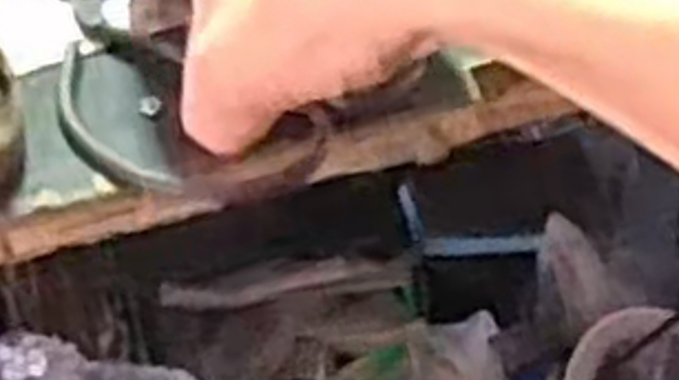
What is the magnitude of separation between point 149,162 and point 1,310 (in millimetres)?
144

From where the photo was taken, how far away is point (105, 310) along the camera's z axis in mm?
538

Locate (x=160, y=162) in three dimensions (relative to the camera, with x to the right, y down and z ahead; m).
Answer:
(-0.048, -0.007, 0.410)

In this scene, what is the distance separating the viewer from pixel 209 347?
53.7 centimetres

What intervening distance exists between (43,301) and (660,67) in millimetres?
300

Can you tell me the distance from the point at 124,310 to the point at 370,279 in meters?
0.088

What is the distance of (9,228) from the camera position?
40.3 centimetres

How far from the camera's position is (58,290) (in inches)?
21.13

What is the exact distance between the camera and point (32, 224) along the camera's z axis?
1.324 feet

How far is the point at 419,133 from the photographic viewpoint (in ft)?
1.402

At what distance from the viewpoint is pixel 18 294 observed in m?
0.532

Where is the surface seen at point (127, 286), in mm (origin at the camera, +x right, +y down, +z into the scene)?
(-76, 35, 544)

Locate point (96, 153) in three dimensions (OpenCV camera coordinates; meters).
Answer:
(-0.065, -0.010, 0.409)

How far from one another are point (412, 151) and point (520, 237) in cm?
13.5

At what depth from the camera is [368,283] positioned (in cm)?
53.7

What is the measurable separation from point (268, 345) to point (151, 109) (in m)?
0.132

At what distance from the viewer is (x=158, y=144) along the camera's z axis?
1.365ft
